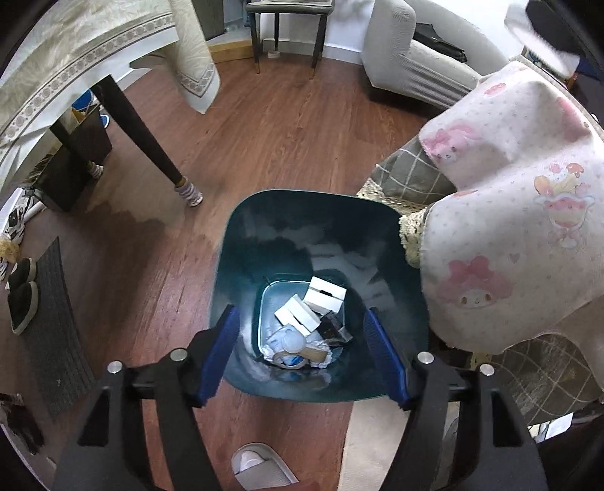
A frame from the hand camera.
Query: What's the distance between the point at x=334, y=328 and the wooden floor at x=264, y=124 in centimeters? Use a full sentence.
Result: The actual distance between the point at x=334, y=328 and the wooden floor at x=264, y=124 is close to 71.6 cm.
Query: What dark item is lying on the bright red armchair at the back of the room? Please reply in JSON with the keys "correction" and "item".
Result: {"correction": "The armchair is pale grey or off-white, not bright red.", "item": "a black item that looks like a bag or pouch"}
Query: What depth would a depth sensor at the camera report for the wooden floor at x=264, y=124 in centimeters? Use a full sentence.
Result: Along the camera's viewing axis, the wooden floor at x=264, y=124 is 74.9 cm out.
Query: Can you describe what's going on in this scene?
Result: A gripper with blue-tipped fingers is positioned over a dark teal bin with a few small items at the bottom, including some white box-like pieces. Around it is a room with a reddish-brown wooden floor, a table draped with a patterned cloth, and a pale armchair. On the right, a white and pink cloth with cartoon characters hangs over the furniture.
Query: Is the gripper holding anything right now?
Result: No, its fingers are open and nothing is held between them.
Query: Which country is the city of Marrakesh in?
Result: Marrakesh is in Morocco.
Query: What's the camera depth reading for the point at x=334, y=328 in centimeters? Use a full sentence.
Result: The point at x=334, y=328 is at a depth of 41.9 cm.
